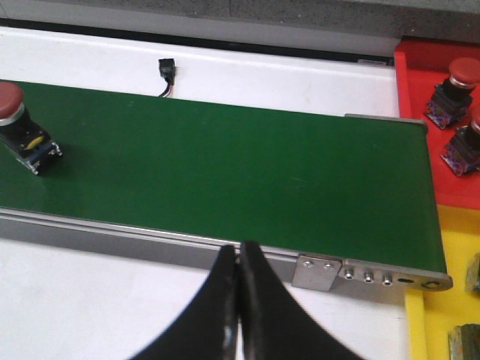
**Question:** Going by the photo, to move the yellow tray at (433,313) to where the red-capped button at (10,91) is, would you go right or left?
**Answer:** left

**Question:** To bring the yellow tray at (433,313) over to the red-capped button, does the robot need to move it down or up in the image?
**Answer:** up

